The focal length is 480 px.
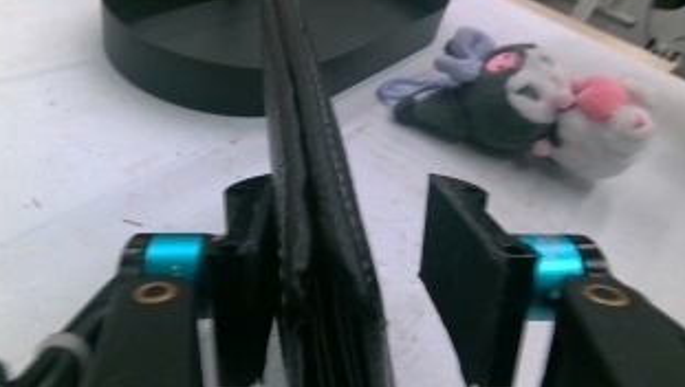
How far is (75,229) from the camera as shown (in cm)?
17.5

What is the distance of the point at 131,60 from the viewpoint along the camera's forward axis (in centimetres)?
24.5

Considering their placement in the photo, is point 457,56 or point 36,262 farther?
point 457,56

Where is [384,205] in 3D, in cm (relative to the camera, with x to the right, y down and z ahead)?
(2.0, 0.6, 23.3)

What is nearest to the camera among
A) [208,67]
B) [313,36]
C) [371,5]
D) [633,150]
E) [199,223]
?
[199,223]

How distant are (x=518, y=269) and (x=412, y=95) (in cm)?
22.6

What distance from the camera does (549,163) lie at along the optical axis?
30.3 centimetres

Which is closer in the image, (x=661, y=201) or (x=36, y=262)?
(x=36, y=262)

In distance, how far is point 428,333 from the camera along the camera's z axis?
0.598ft

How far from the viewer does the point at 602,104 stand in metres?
0.256

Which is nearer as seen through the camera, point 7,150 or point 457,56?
point 7,150

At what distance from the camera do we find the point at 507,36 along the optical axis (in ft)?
1.538

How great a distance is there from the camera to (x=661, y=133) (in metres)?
0.386

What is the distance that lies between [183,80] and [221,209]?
7.9 cm

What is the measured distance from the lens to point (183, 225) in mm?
191

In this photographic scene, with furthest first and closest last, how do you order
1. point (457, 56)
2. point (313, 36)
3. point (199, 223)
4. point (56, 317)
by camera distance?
point (313, 36) > point (457, 56) > point (199, 223) > point (56, 317)

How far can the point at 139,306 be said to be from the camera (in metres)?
0.062

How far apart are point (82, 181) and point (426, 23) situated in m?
0.267

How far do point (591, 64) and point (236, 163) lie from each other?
0.380m

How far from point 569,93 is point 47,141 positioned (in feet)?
0.861

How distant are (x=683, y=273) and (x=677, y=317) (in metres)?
0.037

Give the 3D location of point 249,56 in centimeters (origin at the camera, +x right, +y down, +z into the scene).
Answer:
(-6.1, -9.0, 31.1)

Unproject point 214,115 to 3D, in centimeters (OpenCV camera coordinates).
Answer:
(-6.9, -4.2, 25.4)
